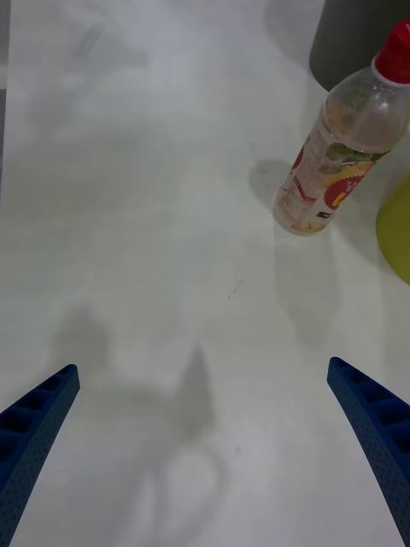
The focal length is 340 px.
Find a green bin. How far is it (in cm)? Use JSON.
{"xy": [397, 232], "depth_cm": 36.2}
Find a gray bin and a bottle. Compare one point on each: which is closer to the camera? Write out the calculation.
Gray bin: at (360, 38), depth ~ 39.9 cm
Bottle: at (337, 163), depth ~ 27.5 cm
Depths: 27.5 < 39.9
Closer: bottle
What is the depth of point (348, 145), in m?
0.256
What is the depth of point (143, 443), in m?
0.291
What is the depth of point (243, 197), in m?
0.398
